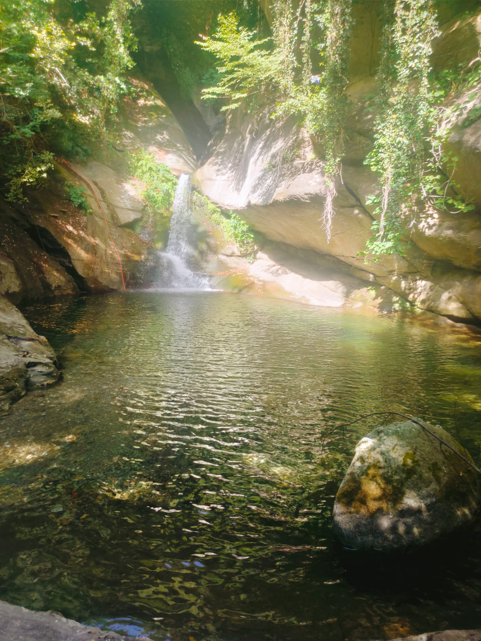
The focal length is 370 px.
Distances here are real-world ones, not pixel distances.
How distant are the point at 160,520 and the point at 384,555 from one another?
1.69 metres

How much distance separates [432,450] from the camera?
289cm

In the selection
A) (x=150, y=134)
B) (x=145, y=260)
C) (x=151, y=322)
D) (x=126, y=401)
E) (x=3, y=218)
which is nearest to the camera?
(x=126, y=401)

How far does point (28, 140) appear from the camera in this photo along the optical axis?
1177 cm

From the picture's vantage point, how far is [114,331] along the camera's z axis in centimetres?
861

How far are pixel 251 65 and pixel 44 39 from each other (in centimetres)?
730

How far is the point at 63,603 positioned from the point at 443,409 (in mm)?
4841

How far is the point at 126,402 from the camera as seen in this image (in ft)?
16.7

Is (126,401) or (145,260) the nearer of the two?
(126,401)

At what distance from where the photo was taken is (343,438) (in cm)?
430

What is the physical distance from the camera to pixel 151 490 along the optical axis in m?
3.29

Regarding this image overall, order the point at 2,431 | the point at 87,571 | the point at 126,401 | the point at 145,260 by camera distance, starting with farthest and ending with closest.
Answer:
the point at 145,260 > the point at 126,401 > the point at 2,431 > the point at 87,571

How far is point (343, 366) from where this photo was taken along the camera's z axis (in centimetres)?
692

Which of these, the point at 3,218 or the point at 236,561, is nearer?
the point at 236,561

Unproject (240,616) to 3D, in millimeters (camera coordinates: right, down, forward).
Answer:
(3, 1707, 2109)

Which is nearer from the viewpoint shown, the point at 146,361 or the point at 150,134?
the point at 146,361

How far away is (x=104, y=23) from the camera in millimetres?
17734

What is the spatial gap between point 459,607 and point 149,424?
11.2ft

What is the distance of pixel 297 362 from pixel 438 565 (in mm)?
4757

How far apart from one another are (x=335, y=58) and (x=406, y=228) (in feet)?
17.8

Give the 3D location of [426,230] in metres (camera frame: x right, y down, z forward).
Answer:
(5.30, -2.56, 10.42)

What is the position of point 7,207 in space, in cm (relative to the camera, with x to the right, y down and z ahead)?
(-768, -372, 1208)

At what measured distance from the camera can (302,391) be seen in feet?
18.9
